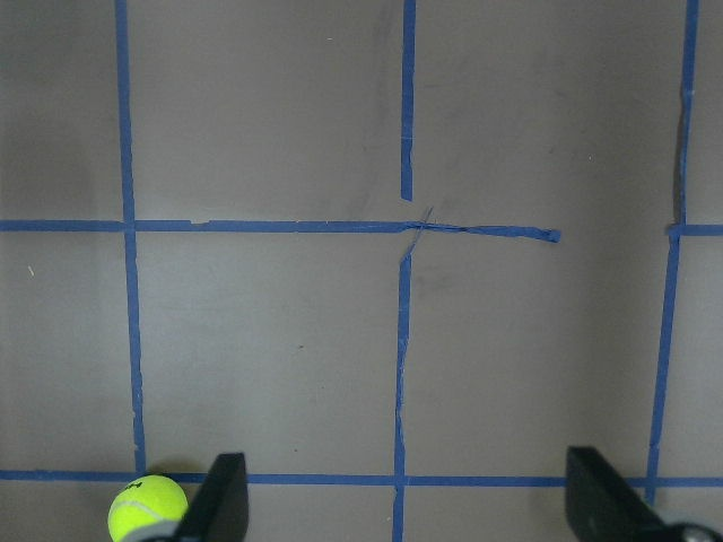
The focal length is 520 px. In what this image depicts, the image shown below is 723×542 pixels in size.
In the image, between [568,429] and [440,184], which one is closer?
[440,184]

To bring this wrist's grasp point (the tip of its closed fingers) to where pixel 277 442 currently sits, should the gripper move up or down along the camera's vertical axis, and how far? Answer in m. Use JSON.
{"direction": "down", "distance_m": 0.100}

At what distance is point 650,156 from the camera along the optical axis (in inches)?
17.73

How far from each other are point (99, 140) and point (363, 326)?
279 mm

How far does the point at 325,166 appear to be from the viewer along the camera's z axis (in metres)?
0.452

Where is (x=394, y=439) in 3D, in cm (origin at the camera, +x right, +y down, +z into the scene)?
(3.0, 15.5, 48.8)

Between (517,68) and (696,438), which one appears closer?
(517,68)

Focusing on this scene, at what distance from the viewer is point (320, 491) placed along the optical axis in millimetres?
495

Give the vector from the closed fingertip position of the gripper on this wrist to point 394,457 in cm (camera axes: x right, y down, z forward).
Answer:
(1.8, 11.5, 33.0)

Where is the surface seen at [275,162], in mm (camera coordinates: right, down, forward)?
(-76, -95, 452)

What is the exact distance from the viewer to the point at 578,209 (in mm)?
457

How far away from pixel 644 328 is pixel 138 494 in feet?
1.531

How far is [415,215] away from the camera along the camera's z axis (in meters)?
0.458

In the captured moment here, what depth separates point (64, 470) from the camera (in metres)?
0.493

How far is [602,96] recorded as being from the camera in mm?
443

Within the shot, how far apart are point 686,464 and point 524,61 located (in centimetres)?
39.9

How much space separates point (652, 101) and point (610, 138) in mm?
46

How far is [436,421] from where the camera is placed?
48.5 centimetres

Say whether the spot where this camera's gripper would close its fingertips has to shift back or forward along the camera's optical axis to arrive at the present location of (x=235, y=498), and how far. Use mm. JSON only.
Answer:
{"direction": "back", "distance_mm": 28}

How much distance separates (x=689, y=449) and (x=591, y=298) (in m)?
0.177

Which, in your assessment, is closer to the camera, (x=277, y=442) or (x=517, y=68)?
(x=517, y=68)

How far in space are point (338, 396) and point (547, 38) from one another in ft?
1.177

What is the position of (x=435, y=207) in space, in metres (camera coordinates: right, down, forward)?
(0.063, -0.057, 0.457)

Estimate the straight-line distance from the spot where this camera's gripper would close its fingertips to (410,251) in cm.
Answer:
31.3

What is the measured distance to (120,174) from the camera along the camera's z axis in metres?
0.453
